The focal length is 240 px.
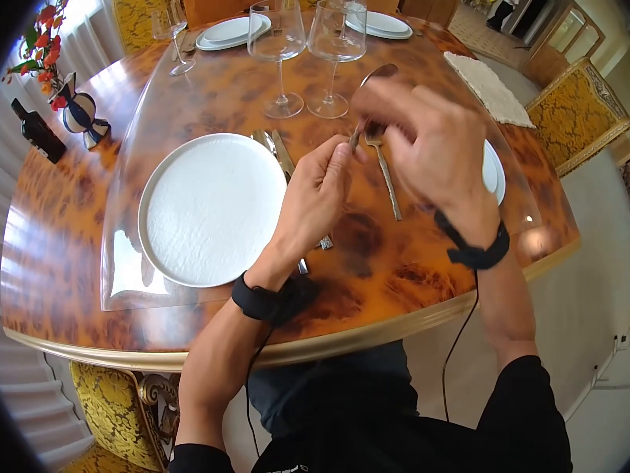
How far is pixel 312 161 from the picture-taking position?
0.22 metres

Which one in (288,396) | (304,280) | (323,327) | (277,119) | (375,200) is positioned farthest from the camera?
(288,396)

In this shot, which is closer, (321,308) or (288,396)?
(321,308)

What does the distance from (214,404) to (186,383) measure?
0.04 m

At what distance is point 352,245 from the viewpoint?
13.16 inches

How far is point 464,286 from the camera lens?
0.32 metres

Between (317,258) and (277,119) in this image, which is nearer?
(317,258)

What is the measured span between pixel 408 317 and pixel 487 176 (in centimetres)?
29.2

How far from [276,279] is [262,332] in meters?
0.10

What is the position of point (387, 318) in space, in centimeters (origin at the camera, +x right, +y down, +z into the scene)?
(9.9, 11.3, 30.9)

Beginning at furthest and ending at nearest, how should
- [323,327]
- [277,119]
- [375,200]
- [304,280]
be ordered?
1. [277,119]
2. [375,200]
3. [323,327]
4. [304,280]

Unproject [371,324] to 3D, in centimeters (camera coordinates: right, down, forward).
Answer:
(7.6, 11.9, 30.7)

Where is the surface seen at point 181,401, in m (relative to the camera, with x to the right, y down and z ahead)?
(-0.178, 0.212, 0.223)

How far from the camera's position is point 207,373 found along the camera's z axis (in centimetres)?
22.0

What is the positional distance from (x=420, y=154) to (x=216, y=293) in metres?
0.29

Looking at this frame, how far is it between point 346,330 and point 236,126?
38.4cm

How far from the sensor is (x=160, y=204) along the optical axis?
31.1cm

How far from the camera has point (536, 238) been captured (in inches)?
13.89

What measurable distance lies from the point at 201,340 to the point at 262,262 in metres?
0.12

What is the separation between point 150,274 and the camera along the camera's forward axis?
0.947ft

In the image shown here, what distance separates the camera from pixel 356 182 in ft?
1.19

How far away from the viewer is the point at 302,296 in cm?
26.2
